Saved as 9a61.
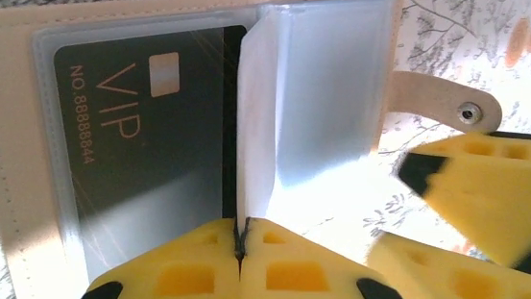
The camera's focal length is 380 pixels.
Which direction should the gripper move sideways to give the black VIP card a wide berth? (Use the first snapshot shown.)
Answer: right
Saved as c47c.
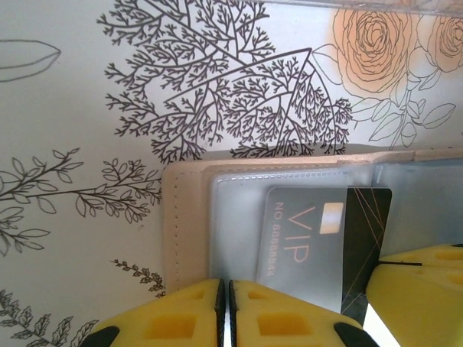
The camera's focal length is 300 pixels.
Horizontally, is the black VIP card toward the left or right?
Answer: right
